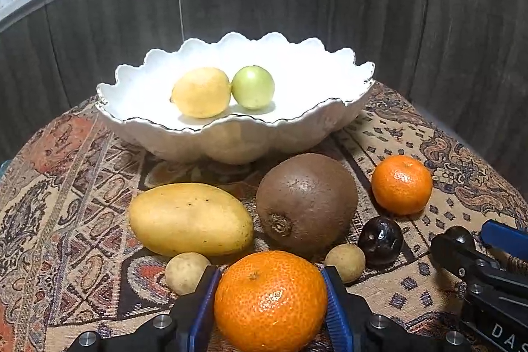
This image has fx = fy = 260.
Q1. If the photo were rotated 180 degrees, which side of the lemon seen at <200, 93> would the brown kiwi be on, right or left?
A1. left

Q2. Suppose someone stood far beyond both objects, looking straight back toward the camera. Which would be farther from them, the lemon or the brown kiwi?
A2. the brown kiwi

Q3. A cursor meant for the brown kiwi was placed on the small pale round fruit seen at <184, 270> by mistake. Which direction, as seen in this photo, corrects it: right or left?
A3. right

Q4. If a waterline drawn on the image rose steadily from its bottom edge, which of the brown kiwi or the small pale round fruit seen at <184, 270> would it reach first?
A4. the small pale round fruit

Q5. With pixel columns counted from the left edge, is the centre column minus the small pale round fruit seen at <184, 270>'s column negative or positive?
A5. positive

